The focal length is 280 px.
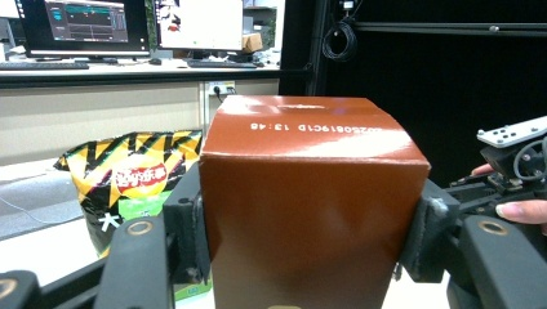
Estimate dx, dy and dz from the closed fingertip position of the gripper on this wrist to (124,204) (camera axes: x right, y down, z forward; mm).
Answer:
(-175, 47, 197)

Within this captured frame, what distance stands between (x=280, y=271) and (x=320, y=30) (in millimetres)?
1457

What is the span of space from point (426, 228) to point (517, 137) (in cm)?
29.6

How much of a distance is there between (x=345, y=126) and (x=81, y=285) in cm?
7.5

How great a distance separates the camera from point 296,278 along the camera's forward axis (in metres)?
0.08

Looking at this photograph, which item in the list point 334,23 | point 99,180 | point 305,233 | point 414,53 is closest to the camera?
point 305,233

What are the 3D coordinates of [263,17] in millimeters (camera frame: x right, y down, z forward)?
(-156, -2296, 4636)

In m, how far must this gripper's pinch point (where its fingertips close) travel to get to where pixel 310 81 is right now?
1.45

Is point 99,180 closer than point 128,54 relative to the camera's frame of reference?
Yes

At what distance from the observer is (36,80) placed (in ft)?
2.79

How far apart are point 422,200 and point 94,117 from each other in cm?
162.2

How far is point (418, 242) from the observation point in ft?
0.24

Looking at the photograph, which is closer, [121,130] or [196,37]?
[121,130]

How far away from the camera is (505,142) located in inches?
11.25

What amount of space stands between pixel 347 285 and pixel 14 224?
72.14 inches

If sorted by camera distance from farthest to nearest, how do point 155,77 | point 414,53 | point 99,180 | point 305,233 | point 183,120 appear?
point 183,120
point 414,53
point 155,77
point 99,180
point 305,233

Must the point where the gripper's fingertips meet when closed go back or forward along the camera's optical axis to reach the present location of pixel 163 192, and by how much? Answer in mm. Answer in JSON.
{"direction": "forward", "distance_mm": 223}

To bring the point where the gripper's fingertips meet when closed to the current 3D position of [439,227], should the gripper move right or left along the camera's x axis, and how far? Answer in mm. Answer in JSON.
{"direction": "right", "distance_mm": 33}

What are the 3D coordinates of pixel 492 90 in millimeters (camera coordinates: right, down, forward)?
(794, -234, 1006)

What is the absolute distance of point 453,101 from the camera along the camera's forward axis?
110.2 cm

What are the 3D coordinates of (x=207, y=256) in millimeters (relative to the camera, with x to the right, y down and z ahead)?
(-19, 29, 79)

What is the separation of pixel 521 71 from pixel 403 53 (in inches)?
16.24

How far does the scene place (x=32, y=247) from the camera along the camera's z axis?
0.34 meters

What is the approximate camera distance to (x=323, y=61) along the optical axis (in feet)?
4.69

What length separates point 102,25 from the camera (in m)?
1.56

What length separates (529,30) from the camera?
2.860ft
